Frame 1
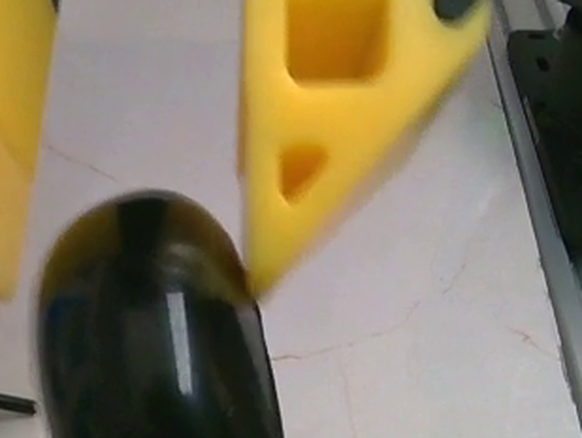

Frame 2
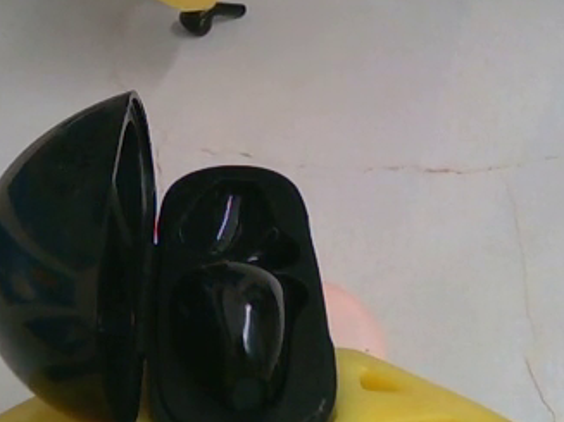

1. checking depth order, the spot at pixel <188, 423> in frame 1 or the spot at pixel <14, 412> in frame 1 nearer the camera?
the spot at pixel <188, 423> in frame 1
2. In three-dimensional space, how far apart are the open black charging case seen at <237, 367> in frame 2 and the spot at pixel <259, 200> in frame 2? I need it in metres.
0.031 m
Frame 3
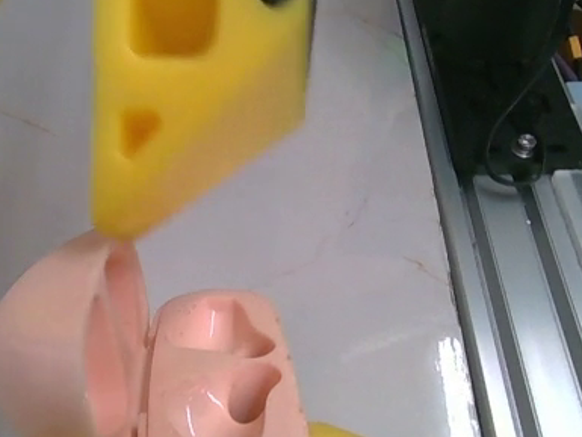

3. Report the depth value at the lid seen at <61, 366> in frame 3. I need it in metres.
0.059 m
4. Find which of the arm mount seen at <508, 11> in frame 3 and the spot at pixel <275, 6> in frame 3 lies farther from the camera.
the arm mount seen at <508, 11> in frame 3
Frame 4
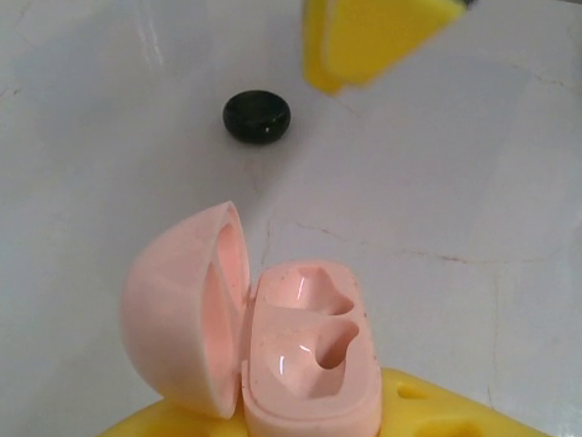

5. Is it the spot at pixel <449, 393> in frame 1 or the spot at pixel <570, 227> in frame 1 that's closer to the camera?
the spot at pixel <449, 393> in frame 1
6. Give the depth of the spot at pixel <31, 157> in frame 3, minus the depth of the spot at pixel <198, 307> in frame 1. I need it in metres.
0.264 m
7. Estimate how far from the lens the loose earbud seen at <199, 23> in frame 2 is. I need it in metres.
0.303 m
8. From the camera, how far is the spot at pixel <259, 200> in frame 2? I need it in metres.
0.098 m
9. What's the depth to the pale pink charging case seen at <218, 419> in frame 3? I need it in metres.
0.075 m
